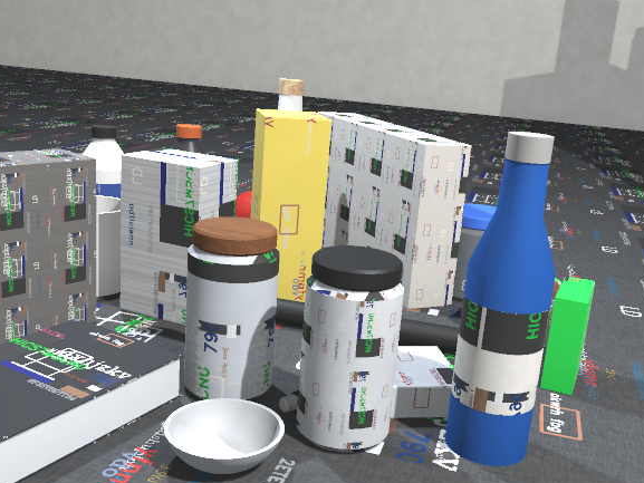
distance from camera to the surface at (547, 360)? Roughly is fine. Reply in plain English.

It's roughly 64 centimetres from the lens.

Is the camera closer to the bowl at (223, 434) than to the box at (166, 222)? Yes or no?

Yes.

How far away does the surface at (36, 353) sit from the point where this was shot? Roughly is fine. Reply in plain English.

Maybe 56 centimetres.

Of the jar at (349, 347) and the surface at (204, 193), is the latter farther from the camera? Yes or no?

Yes.

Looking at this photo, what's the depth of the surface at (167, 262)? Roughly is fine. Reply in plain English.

Maybe 72 centimetres.

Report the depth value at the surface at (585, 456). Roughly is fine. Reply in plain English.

Roughly 54 centimetres.

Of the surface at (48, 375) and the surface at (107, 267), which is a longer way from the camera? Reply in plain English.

That's the surface at (107, 267).

